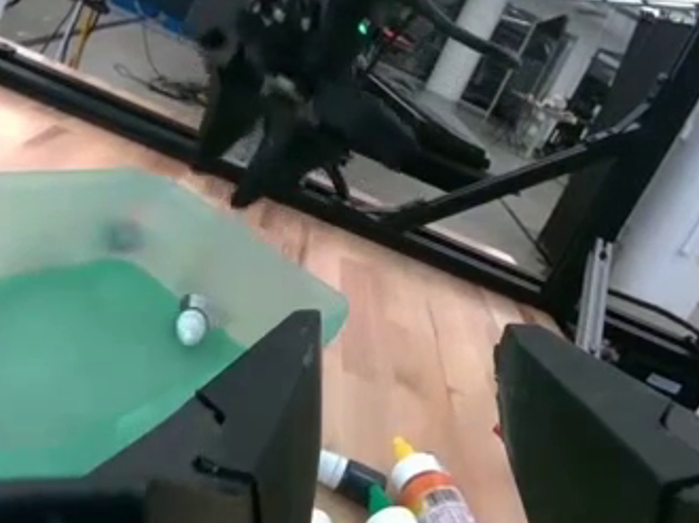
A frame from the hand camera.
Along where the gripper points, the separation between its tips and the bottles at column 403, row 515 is 15 cm.
